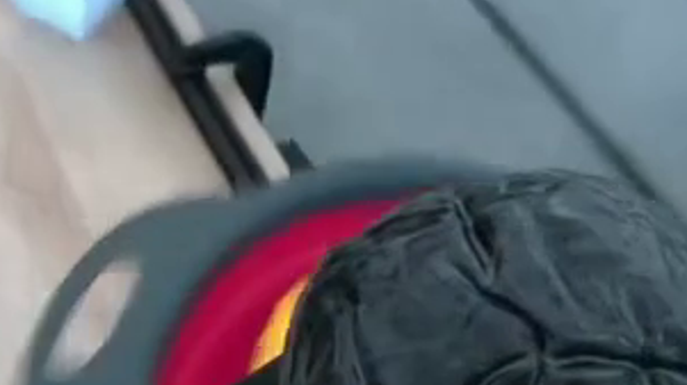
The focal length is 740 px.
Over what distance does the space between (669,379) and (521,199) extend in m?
0.026

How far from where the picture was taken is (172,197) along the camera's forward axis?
0.507m

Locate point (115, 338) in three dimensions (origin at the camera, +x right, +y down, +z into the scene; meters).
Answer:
(-0.060, 0.039, 0.204)

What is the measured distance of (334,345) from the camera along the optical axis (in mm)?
79

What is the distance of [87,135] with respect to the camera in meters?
0.523

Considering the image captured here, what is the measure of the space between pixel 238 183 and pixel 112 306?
31.0 centimetres

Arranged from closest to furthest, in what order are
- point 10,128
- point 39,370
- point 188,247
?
point 39,370
point 188,247
point 10,128

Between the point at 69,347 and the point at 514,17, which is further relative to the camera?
the point at 514,17

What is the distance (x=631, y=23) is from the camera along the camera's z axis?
2.285 meters

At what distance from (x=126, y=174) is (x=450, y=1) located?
1.753 metres

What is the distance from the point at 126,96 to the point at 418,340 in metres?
0.512

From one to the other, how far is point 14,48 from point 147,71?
3.41 inches

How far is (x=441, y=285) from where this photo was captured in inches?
3.03

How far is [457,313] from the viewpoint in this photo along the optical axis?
0.074m

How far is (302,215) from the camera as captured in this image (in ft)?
0.820

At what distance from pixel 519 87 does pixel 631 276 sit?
194.7 centimetres

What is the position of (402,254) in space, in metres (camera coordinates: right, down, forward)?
(0.007, 0.007, 0.082)

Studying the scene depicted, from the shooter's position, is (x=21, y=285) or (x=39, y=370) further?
(x=21, y=285)

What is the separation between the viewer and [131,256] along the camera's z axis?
22.1 cm

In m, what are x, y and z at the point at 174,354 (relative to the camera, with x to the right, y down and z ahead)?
(-0.046, 0.045, 0.212)

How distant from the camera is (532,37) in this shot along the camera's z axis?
2109mm

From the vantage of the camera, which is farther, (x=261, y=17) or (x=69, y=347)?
(x=261, y=17)

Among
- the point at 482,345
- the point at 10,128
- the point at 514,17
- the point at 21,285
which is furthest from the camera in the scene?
the point at 514,17
